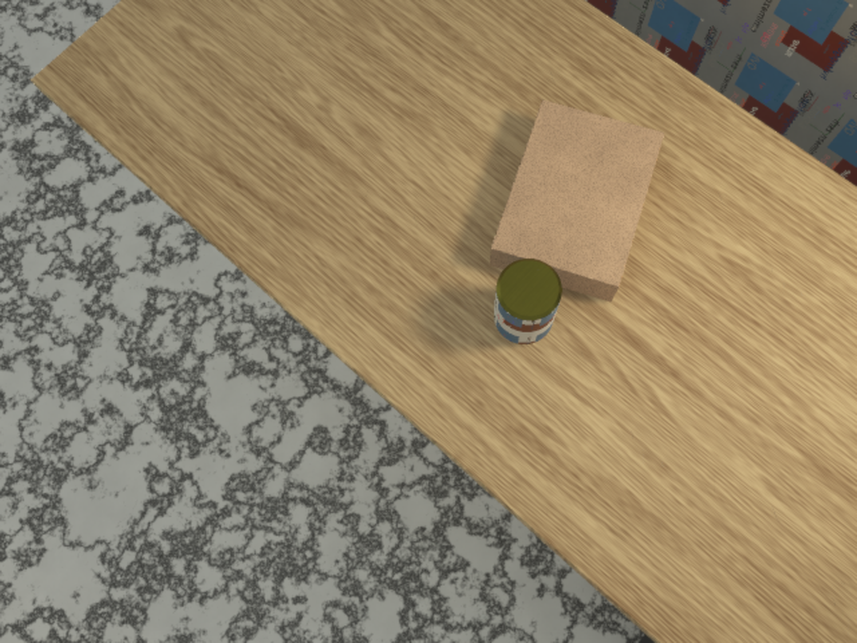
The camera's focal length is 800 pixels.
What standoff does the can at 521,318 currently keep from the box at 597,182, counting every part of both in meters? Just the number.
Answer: 0.015
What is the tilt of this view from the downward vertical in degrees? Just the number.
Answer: 17
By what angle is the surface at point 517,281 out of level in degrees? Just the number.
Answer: 0
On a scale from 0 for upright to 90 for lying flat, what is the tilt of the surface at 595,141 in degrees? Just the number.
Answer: 90
